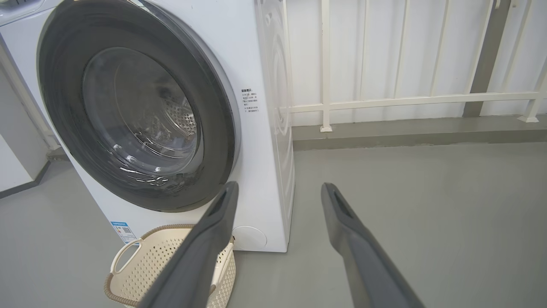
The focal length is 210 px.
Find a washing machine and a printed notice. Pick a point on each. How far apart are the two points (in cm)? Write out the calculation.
Washing machine: pixel (156, 75), depth ≈ 44.6 cm
Printed notice: pixel (249, 95), depth ≈ 40.9 cm
Difference across the image ≈ 21.1 cm
Depth difference = 44.6 − 40.9 = 3.7 cm
Straight-line distance = √(difference across the image² + depth difference²) = √(21.1² + 3.7²) = 21.4 cm
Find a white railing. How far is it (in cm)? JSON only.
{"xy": [367, 104], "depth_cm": 115.1}
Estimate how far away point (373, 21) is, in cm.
101.1
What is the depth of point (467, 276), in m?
0.47
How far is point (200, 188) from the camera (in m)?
0.47
